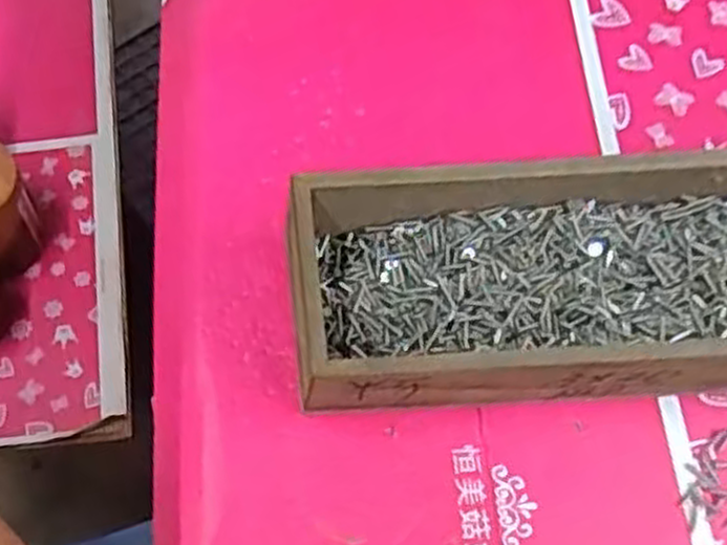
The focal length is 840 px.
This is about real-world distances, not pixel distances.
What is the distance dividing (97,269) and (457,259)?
0.395 m

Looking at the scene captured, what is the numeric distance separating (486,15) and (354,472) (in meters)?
0.283

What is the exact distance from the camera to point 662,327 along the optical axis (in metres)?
0.406

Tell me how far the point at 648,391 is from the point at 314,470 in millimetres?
162

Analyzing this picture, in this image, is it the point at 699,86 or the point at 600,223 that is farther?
the point at 699,86

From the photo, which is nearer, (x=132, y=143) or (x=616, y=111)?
(x=616, y=111)

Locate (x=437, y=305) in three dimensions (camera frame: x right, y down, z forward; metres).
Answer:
(0.032, 0.016, 0.403)

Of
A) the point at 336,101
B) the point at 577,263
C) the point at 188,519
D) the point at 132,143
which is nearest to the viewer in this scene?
the point at 188,519

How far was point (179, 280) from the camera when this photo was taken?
17.33 inches

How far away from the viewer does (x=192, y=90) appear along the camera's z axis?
0.492m

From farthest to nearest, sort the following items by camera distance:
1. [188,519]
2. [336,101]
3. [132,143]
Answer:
[132,143]
[336,101]
[188,519]

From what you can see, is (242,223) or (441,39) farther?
(441,39)

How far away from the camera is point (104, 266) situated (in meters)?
0.705

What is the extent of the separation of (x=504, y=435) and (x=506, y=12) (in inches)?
10.05

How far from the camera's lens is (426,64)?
1.680 ft

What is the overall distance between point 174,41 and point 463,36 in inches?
6.87

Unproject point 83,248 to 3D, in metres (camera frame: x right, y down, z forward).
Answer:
(-0.247, -0.021, 0.713)

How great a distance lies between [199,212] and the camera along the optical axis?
1.499ft

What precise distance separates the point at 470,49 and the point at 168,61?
181 mm

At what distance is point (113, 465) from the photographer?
1.026 m

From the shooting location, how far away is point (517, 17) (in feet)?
1.725

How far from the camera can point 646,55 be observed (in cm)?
53.3

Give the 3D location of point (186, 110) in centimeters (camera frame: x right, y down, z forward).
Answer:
(-10.5, -9.5, 48.7)
